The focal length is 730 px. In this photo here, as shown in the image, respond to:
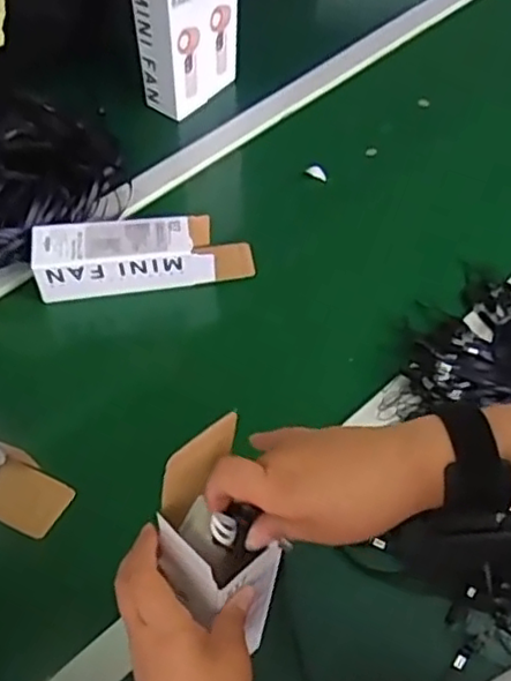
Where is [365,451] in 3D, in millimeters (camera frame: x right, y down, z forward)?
(60, 62, 400)

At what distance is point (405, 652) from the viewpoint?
0.58 m

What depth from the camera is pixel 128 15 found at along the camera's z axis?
1.00 meters

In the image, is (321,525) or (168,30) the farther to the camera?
(168,30)

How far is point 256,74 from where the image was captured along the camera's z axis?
4.959ft

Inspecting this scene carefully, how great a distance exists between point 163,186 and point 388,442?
75.0 cm

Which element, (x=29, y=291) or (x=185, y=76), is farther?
(x=185, y=76)

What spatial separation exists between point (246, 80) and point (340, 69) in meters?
0.36

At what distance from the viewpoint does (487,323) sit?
0.82m

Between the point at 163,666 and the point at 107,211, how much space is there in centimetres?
65.3

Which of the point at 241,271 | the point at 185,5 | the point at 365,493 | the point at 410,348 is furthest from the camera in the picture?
the point at 185,5

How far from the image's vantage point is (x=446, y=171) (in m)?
1.43

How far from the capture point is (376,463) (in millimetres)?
391

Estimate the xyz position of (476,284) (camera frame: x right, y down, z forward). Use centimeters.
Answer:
(25.1, -6.0, 85.8)

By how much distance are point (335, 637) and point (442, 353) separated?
33.0 centimetres

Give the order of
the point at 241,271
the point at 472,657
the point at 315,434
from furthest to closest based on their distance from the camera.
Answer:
1. the point at 241,271
2. the point at 472,657
3. the point at 315,434

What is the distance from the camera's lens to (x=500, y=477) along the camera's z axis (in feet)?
1.23

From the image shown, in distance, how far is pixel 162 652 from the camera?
15.43 inches

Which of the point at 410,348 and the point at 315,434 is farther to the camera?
the point at 410,348

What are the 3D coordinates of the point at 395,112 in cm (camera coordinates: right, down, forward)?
(23.7, -38.2, 133.3)

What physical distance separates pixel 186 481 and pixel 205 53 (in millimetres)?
783

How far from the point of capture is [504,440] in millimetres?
393

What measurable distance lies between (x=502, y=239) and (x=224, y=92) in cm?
68.6
